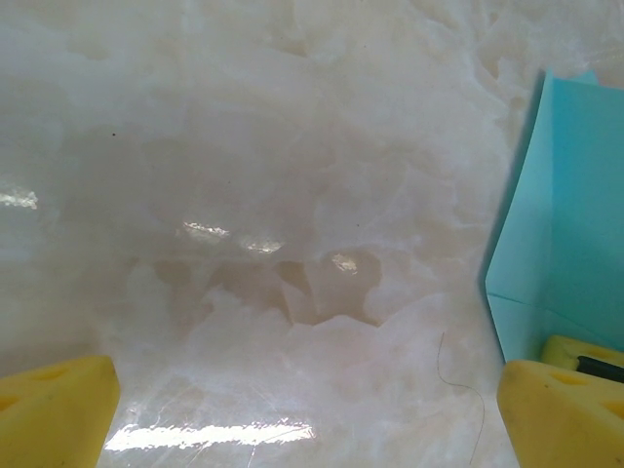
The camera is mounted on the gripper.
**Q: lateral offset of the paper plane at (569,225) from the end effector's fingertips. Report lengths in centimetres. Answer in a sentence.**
With respect to the gripper tips, the lateral displacement of the paper plane at (569,225) is 12.0 centimeters to the right.

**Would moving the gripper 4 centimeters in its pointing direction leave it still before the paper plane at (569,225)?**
Yes.

